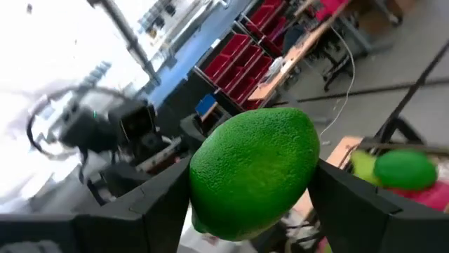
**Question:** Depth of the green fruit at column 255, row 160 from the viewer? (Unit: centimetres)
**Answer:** about 8.8 centimetres

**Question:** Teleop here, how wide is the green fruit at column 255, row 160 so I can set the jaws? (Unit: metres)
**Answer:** about 0.049 metres

